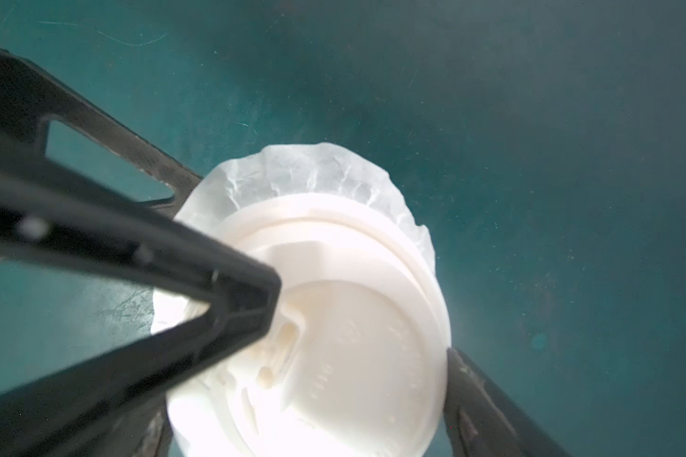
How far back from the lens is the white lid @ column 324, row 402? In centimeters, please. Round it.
Around 10 centimeters.
